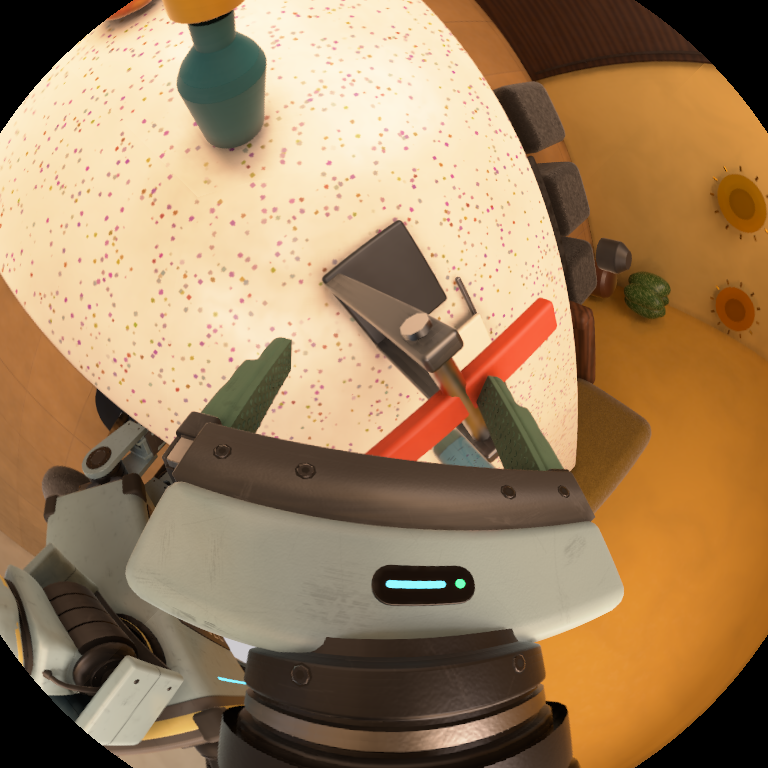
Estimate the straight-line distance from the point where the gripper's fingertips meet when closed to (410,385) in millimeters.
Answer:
272

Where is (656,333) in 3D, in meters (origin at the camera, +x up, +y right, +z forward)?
(0.370, 1.994, 1.295)

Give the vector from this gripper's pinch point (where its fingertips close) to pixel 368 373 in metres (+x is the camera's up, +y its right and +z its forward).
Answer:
(0.008, -0.025, 0.230)

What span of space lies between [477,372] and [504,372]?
2.2 cm

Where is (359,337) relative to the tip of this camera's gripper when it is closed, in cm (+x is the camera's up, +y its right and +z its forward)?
(5.3, -3.5, 19.9)

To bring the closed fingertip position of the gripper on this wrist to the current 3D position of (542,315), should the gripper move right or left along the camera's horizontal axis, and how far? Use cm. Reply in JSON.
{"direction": "right", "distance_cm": 9.8}

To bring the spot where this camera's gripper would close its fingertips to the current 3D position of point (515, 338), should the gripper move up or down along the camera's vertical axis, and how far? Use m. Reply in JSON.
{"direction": "up", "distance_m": 0.021}

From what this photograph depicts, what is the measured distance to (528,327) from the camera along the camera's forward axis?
6.03 inches

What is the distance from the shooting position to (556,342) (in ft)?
1.737

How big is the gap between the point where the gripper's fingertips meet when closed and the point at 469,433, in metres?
0.079

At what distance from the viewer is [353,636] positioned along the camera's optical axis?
0.097ft

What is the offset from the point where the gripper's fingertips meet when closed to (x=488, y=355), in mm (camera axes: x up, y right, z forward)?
(10, 59, 4)

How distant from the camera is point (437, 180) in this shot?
11.13 inches

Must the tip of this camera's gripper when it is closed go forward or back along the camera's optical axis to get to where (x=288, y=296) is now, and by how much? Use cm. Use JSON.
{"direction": "forward", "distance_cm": 13.9}

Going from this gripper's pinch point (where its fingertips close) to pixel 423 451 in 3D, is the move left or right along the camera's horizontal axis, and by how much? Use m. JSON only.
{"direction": "right", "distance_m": 0.021}

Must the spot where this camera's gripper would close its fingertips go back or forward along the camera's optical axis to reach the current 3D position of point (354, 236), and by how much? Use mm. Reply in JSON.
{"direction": "forward", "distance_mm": 134}

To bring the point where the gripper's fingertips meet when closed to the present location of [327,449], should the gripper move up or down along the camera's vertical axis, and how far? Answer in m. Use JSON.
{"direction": "down", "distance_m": 0.022}

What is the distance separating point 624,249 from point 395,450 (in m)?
0.230

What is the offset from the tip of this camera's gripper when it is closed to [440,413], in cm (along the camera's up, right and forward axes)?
(-2.3, 2.9, 0.3)
